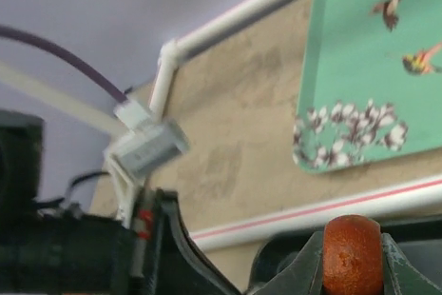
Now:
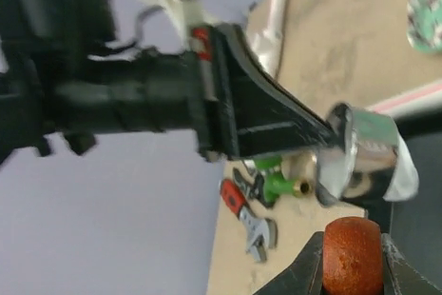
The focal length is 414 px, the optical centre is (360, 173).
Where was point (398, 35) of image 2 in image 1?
[283, 151]
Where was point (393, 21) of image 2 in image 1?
[279, 136]
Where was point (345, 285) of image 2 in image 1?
moved
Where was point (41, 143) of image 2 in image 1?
out of view
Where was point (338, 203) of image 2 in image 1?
out of view
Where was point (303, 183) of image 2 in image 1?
hidden
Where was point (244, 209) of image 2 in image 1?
out of view
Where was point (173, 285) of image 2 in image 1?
out of view
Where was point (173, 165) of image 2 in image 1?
hidden
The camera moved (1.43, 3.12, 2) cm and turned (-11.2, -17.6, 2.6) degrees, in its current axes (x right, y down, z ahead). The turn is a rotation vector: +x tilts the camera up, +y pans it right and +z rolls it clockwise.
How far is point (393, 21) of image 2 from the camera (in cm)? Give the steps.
Same point in image 1: (279, 136)
Lens distortion: small
Corrected for the turn = (279, 136) rotated by (11.2, 17.6, -2.6) degrees = (404, 53)
Shift in y = 53 - 21 = 32 px
Pixels from centre = 53 - 173 = -120 px
Depth = (focal length * move down - pixels from centre * move ahead) / shift = (414 * 3.12 - (-120) * 2) / 32 = (1291.68 - (-240)) / 32 = 1531.68 / 32 = 47.9 cm
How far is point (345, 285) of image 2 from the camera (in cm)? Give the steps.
Same point in image 1: it moved, so can't triangulate
Depth by eye ~ 10.5 cm
